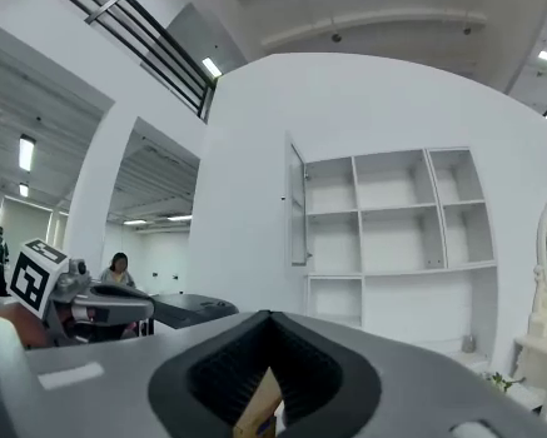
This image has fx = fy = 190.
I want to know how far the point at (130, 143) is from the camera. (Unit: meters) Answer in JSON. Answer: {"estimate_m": 1.53}
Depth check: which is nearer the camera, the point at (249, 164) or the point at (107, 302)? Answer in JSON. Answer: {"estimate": "point at (107, 302)"}
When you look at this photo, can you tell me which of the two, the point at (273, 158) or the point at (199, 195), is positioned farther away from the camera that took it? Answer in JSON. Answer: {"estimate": "point at (199, 195)"}
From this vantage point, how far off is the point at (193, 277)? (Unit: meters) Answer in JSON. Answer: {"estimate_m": 1.48}
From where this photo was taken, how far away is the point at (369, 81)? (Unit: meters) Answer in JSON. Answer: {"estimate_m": 1.27}
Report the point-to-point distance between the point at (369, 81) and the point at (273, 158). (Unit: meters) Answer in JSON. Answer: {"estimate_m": 1.05}
